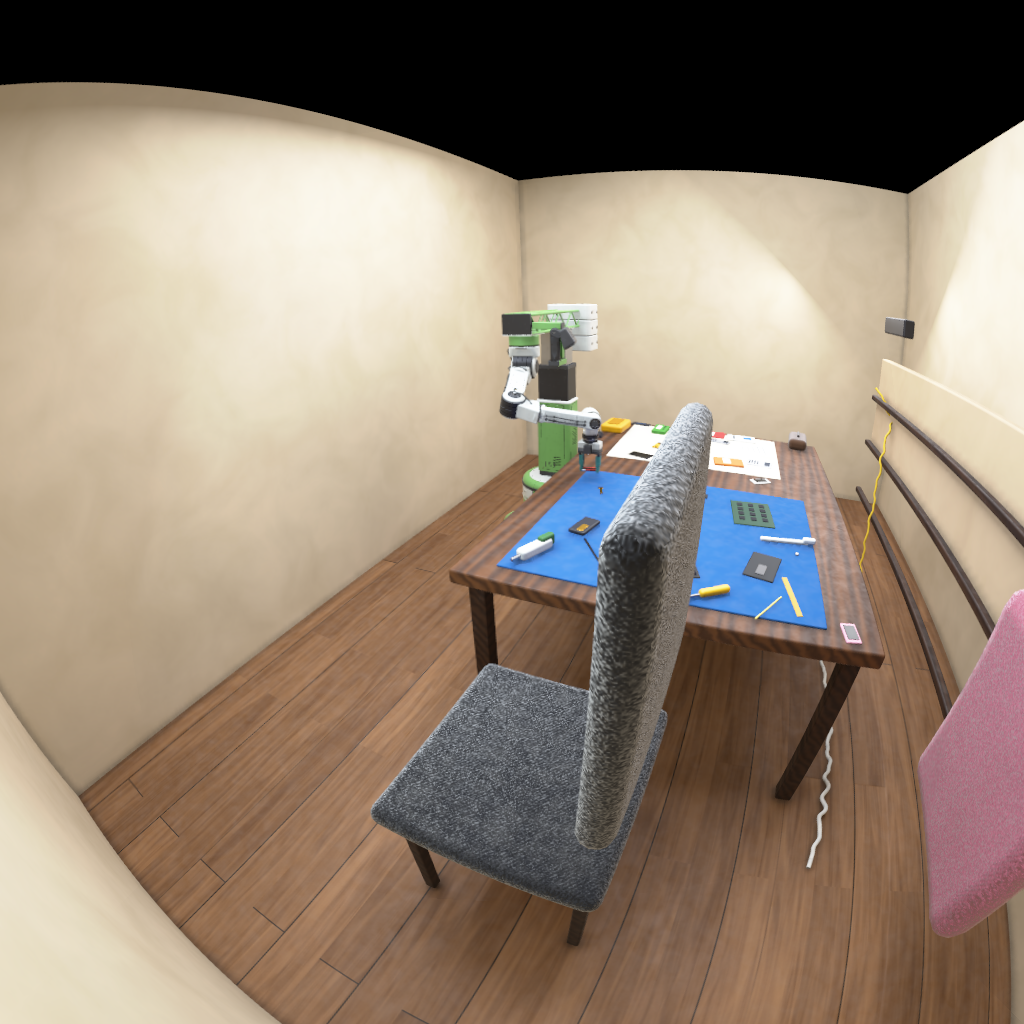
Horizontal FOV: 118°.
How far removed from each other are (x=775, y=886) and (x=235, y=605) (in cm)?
239.1

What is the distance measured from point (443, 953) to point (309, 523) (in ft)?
6.64

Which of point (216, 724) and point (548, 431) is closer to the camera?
point (216, 724)

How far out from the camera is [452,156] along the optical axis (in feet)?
9.29

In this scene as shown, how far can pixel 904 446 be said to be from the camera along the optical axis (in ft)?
5.87

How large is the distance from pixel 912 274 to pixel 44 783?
5317mm

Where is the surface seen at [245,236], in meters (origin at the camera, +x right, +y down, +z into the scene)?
(-1.150, -1.189, 1.693)

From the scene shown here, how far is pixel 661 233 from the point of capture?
3.42 m

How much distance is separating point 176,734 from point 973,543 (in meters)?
3.04

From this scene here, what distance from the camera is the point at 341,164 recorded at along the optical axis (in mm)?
2036

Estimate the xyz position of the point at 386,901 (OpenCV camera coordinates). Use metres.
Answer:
(-0.369, 1.145, 1.109)

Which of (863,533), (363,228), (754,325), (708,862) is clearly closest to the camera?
(708,862)

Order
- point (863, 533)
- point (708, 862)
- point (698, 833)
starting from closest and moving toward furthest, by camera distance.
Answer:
point (708, 862), point (698, 833), point (863, 533)

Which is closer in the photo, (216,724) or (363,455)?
(216,724)

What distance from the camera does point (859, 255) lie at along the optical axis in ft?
9.11

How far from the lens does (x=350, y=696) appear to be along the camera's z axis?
75.89 inches

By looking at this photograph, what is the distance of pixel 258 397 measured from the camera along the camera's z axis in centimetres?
197.8

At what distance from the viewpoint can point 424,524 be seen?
3372 millimetres

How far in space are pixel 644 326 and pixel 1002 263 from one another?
2823mm

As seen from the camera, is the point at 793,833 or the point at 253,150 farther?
the point at 253,150

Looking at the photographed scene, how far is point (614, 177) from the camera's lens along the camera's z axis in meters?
3.37

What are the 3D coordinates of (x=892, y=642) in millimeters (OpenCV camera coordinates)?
(1944, 667, 1948)

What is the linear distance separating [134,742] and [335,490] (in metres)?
1.64
